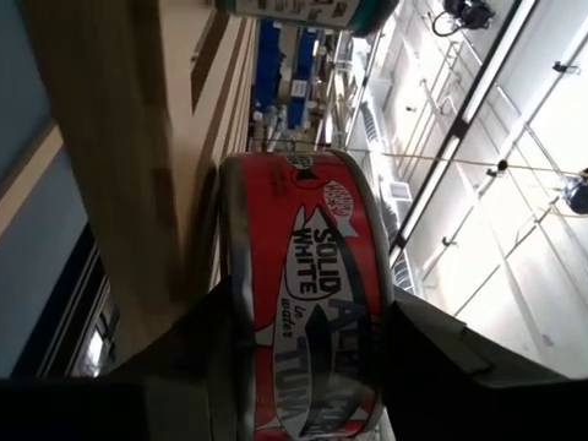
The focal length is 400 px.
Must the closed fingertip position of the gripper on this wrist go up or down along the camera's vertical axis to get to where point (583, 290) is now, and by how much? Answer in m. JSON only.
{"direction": "down", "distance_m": 0.438}

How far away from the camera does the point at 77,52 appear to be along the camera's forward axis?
51 millimetres

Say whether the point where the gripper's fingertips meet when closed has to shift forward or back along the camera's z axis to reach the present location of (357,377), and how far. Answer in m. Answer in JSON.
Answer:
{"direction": "back", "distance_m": 0.029}

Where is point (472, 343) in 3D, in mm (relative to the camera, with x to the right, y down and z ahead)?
(30, 21, 69)

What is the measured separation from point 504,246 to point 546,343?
842mm

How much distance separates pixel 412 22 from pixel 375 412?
18.679 ft

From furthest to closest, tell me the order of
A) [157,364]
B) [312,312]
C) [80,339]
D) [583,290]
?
[583,290]
[80,339]
[312,312]
[157,364]

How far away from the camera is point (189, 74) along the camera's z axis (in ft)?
0.237

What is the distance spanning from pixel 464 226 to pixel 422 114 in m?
1.531

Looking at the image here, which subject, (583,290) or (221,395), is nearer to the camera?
(221,395)

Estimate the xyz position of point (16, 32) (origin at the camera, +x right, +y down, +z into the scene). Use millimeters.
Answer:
(-209, -142, 285)

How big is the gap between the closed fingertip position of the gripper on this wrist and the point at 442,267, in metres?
4.366

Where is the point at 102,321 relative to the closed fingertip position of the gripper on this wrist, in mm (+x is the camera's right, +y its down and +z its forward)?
(-229, 99, 342)

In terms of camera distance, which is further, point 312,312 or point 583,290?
point 583,290

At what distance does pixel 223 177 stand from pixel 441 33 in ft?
16.512

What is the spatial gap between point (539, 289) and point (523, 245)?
1.233 feet

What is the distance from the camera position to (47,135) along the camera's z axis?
1.115 feet

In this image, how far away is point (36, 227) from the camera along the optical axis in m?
0.328

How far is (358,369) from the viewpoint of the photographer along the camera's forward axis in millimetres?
81

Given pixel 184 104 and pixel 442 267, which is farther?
pixel 442 267

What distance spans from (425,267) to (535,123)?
5.874 feet

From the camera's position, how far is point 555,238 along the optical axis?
9.618 ft

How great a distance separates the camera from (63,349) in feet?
1.208

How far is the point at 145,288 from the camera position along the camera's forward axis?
0.283 feet

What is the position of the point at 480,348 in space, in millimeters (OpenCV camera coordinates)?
(31, 21, 67)

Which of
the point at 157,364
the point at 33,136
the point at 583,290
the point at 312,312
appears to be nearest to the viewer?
the point at 157,364

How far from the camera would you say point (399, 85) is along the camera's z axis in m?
5.108
